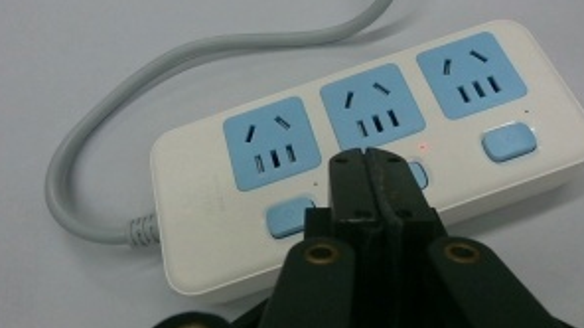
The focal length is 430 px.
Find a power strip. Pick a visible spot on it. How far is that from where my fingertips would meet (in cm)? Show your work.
Where the fingertips would meet: at (366, 182), depth ≈ 11.4 cm
Power strip: at (464, 103), depth ≈ 16.6 cm
Ahead = object depth - fingertip depth = 16.6 - 11.4 = 5.2 cm
Right of the fingertips ≈ 4.3 cm
Down from the fingertips ≈ -2.7 cm
Straight-line distance = √(ahead² + right² + down²) = √(5.2² + 4.3² + (-2.7)²) = 7.3 cm
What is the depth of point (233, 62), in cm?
22.7
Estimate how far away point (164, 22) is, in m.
0.247
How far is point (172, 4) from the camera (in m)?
0.252
